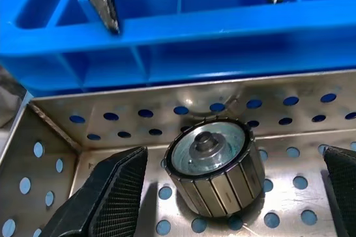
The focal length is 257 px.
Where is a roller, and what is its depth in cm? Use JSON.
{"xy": [214, 172], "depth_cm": 8.4}
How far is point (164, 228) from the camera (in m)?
0.103
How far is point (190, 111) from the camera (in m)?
0.104
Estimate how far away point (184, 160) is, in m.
0.094
